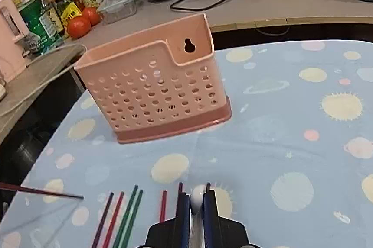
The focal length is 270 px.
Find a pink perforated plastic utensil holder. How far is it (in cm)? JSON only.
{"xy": [151, 86], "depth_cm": 34.4}
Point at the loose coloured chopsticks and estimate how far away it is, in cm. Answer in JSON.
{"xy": [122, 228], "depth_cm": 30.2}
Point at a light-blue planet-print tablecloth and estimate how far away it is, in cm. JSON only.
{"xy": [325, 169], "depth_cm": 28.2}
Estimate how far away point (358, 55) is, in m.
0.426
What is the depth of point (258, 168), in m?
0.311
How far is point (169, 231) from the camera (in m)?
0.088
